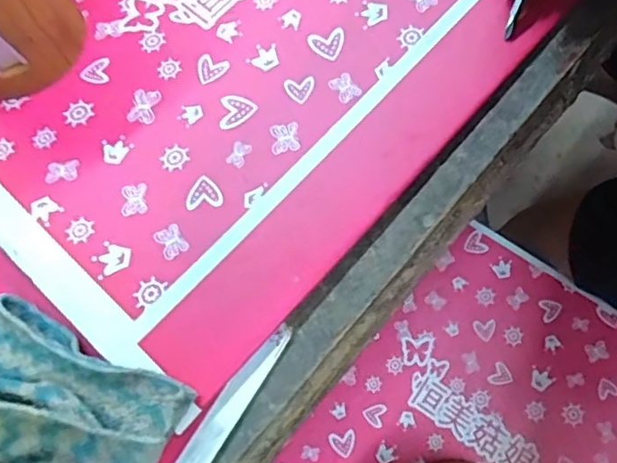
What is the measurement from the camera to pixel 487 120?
319 mm

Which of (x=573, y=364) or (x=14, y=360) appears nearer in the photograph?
(x=14, y=360)

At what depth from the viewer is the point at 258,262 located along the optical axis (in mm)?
318

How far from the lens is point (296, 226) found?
1.051 feet

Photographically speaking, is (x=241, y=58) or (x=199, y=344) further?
(x=241, y=58)

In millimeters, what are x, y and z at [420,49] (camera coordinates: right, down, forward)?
(66, -106, 339)

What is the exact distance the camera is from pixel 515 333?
0.499 m

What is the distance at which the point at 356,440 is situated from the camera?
1.661 feet

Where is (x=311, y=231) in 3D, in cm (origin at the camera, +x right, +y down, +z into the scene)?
(0.4, 0.0, 31.7)

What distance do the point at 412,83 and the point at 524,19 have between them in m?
0.075

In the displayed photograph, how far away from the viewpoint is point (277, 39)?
0.366 metres

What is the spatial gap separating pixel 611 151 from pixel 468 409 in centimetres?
52.7

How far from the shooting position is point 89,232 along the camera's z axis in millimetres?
346

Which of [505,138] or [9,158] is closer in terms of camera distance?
[505,138]

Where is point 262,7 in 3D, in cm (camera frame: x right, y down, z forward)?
(-2.5, -13.8, 37.7)

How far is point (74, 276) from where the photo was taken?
1.101ft

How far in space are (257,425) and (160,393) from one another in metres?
0.047

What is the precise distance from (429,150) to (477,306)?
24.1 cm

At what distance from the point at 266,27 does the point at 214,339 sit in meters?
0.187

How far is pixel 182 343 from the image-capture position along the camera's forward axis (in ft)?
1.030

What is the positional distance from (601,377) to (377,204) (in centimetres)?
29.7

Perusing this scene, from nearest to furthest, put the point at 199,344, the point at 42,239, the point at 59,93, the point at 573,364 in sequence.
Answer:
the point at 199,344 → the point at 42,239 → the point at 59,93 → the point at 573,364

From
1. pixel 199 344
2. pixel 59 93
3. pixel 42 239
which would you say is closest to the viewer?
pixel 199 344
